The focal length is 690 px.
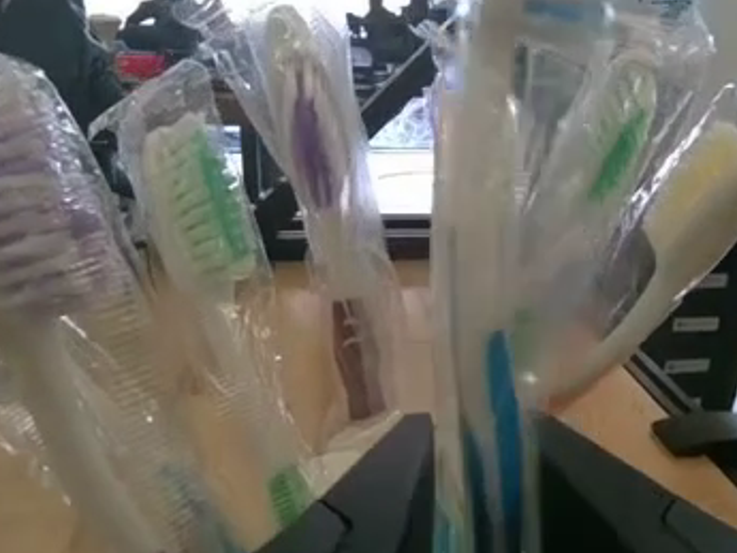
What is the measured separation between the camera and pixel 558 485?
0.259ft

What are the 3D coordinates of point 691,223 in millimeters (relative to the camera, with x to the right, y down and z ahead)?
(62, -10, 130)

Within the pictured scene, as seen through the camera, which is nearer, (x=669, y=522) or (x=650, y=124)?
(x=669, y=522)

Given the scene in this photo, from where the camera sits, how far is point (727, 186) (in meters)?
0.123

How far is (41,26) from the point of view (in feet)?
1.618

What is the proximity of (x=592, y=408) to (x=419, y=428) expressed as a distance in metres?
0.285

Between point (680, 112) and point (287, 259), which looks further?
point (287, 259)

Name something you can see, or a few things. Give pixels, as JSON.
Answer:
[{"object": "wrapped blue toothbrush", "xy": [481, 381]}]

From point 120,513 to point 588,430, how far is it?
27.7 centimetres

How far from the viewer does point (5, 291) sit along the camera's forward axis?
0.084 metres

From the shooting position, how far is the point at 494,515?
0.088m

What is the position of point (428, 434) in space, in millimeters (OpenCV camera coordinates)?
(8, 21, 92)

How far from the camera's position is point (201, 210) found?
121 mm

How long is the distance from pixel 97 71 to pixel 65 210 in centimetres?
47.2

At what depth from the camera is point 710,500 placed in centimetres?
28.2

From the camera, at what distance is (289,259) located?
1.844 ft

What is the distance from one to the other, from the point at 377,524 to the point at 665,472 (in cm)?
27.5

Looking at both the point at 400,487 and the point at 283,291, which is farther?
the point at 283,291
